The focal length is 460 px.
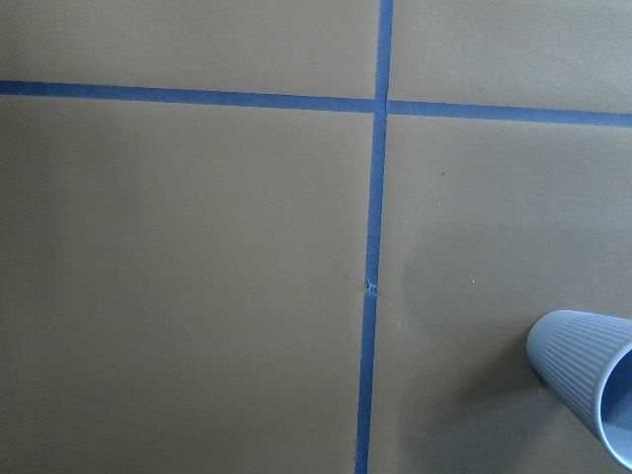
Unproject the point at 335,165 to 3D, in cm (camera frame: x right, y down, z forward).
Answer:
(1.4, -5.5, 33.8)

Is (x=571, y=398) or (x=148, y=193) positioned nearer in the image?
(x=571, y=398)

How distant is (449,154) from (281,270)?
151 millimetres

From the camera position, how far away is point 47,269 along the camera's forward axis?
336mm

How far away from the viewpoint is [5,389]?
0.340 m

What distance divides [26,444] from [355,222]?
298 mm

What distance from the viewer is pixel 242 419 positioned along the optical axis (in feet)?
1.133

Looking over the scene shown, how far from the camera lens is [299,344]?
344 millimetres

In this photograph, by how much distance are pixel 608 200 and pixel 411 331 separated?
0.583 feet

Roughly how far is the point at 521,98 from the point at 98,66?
309 mm

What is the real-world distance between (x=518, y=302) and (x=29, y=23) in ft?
1.355

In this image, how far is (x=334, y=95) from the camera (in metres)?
0.335

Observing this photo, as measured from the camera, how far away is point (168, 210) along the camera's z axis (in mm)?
336

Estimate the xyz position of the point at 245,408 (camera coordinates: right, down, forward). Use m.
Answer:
(-0.053, 0.127, 0.345)

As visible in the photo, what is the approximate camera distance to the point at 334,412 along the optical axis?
347mm

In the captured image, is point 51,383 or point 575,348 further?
point 51,383

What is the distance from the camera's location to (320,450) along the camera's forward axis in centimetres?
34.8

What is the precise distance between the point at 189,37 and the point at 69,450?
1.047 ft

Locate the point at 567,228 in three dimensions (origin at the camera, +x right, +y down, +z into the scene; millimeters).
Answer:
(188, -8, 344)

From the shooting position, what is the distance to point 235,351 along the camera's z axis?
0.343 metres

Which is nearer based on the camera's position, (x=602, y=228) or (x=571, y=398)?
(x=571, y=398)
